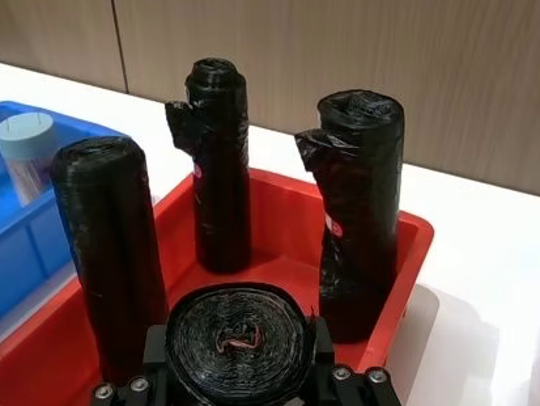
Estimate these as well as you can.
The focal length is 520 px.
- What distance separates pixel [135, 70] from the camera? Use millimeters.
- Around 648 millimeters.
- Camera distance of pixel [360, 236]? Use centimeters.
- It's about 31 centimeters away.
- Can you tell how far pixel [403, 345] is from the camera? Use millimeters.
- 360 millimeters from the camera.
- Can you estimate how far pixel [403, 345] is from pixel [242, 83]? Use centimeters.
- Estimated: 21 centimeters.
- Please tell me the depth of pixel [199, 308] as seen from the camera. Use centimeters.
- 15 centimeters.
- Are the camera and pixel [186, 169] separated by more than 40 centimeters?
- Yes.
